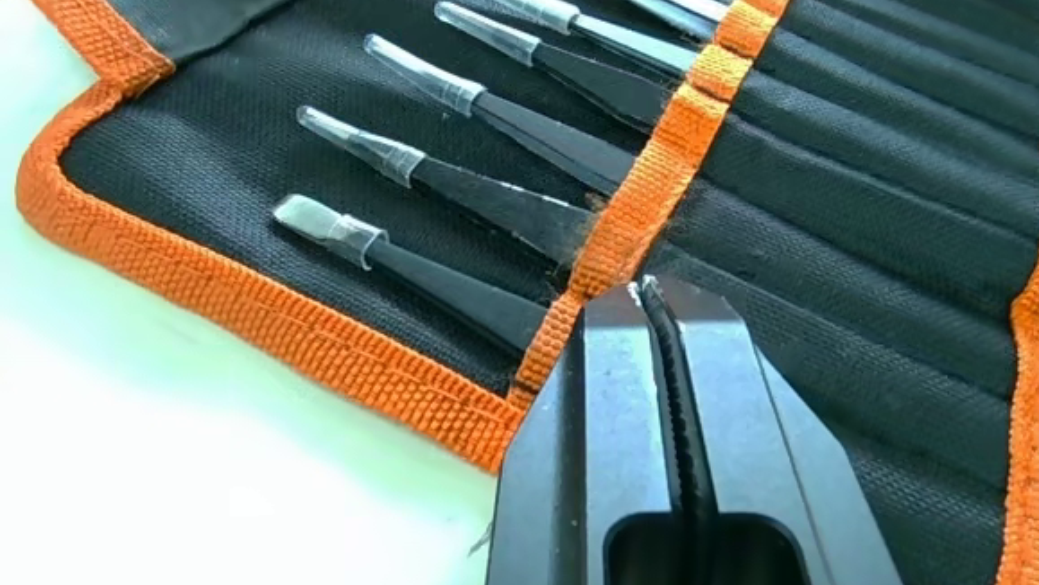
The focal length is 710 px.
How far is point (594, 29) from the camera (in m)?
0.139
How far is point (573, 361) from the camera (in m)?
0.081
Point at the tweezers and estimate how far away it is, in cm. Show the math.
Pixel: (505, 316)
Opposite edges: (278, 205), (533, 332)
Size in the image = √((533 − 278)² + (332 − 205)²) = 285 px
Real size ≈ 4.6 cm
Distance from the camera = focal length × real size / size in the image = 710 × 4.6 / 285 = 11.5 cm
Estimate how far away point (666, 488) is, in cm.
6.0
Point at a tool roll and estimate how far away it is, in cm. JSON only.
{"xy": [864, 164], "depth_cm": 12.6}
